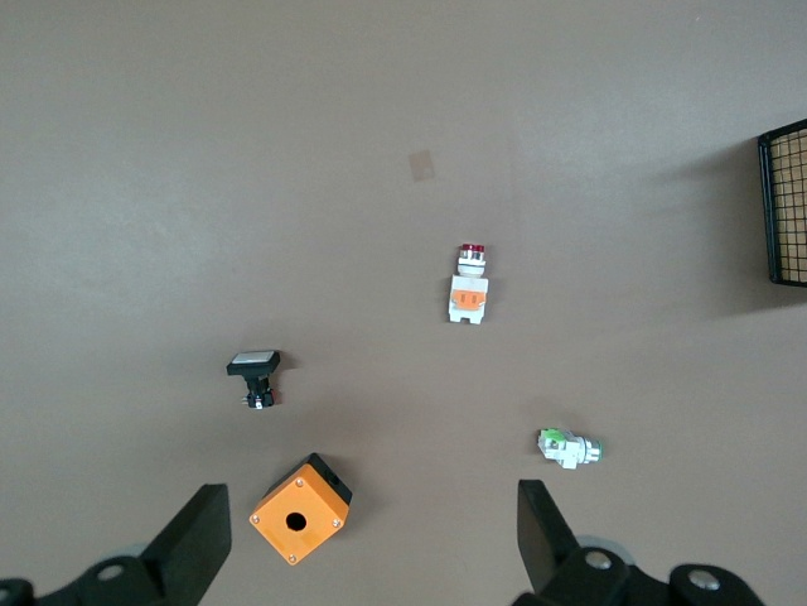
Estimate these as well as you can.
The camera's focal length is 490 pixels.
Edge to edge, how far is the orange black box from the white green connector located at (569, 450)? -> 0.215 m
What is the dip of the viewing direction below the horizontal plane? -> 82 degrees
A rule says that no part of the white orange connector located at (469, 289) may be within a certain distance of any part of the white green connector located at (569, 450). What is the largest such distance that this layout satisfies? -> 0.141 m
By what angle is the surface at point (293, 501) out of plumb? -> 85 degrees
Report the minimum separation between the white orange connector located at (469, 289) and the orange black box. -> 0.214 m
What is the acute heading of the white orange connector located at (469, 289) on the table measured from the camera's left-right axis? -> 82 degrees
